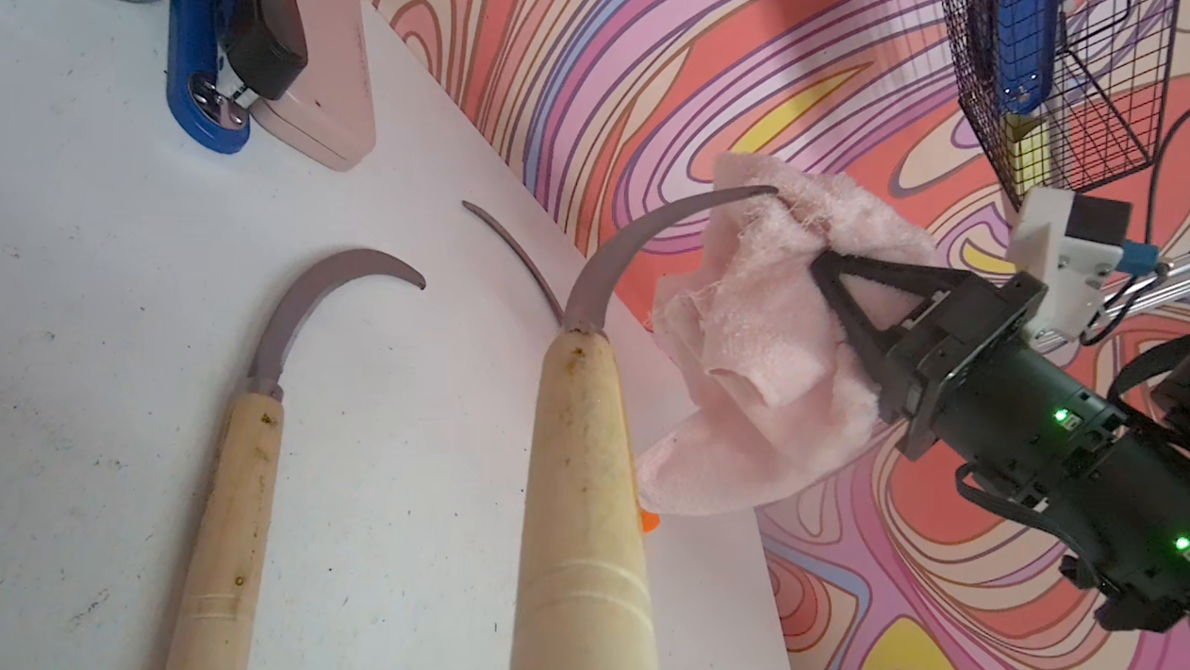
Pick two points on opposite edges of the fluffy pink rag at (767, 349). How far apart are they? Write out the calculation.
True size: about 13.4 cm
Edges: (653, 311), (868, 384)
Apparent size = sqrt((868 - 653)^2 + (384 - 311)^2) = 227 px
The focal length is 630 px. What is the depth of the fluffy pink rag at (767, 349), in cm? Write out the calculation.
Distance from the camera = focal length * true size / apparent size = 630 * 13.4 / 227 = 37.2 cm
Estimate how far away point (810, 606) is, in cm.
85.5
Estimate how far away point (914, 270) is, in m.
0.336
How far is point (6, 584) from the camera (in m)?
0.180
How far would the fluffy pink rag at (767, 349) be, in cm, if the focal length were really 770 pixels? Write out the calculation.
Distance from the camera = focal length * true size / apparent size = 770 * 13.4 / 227 = 45.5 cm
